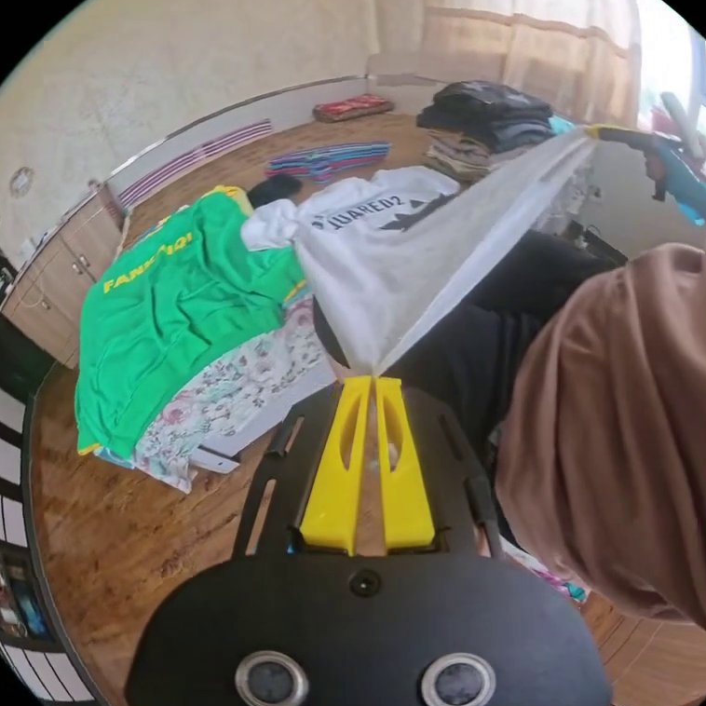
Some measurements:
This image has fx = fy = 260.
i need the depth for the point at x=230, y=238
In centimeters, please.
63.4 centimeters
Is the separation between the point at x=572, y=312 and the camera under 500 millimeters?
yep
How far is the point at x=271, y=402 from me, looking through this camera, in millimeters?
883 millimeters
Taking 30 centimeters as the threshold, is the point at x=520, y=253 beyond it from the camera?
yep
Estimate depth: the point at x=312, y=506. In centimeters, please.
6.5 centimeters
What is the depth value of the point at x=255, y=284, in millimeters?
561 millimeters
